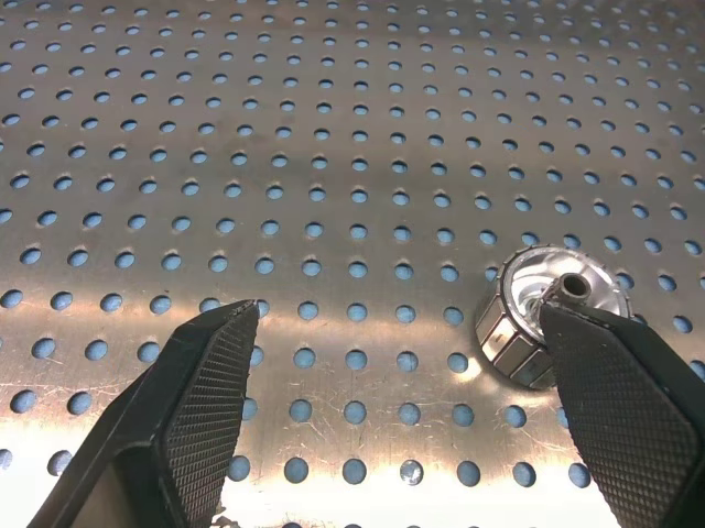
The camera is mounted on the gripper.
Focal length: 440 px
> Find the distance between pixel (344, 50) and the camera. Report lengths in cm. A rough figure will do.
26
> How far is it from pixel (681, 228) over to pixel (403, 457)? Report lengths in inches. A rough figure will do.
7
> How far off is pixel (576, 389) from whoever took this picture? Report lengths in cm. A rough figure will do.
9
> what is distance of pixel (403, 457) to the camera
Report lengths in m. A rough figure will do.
0.15
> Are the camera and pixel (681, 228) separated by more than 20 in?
no
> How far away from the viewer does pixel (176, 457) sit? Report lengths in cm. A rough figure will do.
6
